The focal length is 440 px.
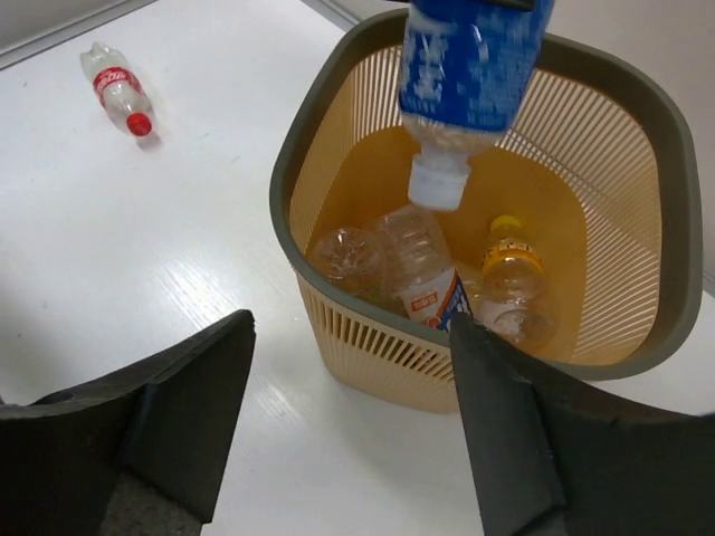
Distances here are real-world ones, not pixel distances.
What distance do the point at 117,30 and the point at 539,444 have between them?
88.8 cm

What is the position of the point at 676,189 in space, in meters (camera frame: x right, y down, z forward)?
(0.196, -0.048, 0.275)

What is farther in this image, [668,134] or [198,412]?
[668,134]

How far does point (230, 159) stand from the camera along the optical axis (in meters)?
0.619

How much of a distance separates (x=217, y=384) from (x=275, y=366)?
15.51 inches

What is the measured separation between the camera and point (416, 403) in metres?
0.439

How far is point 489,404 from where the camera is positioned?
0.336ft

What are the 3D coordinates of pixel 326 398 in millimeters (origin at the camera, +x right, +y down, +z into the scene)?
(-45, 147, 484)

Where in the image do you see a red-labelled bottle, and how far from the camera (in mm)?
[115,86], 588 mm

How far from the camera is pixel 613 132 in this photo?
1.096 ft

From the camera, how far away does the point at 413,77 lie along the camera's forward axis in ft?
0.711

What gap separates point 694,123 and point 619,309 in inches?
14.27

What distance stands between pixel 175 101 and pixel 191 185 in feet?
0.539

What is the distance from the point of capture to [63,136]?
0.612 meters

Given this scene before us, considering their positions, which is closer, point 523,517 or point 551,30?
point 523,517

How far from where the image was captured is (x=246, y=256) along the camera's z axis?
55.3 centimetres

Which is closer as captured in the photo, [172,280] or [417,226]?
[417,226]

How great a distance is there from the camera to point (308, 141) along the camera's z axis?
0.911 feet
